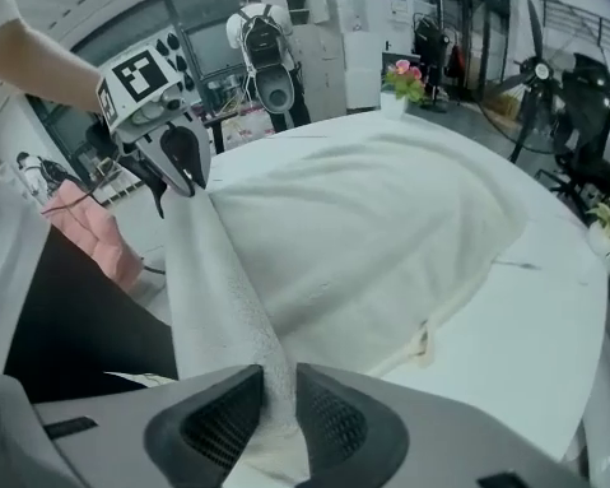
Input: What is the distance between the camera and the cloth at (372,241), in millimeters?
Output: 198 mm.
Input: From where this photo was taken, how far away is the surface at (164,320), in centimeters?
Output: 91.0 cm.
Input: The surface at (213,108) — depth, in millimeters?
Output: 2316 mm.
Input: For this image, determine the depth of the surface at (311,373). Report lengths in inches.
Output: 3.4 in.
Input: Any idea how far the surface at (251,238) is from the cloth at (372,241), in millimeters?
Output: 131 mm.
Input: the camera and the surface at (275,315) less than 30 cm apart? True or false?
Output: True.
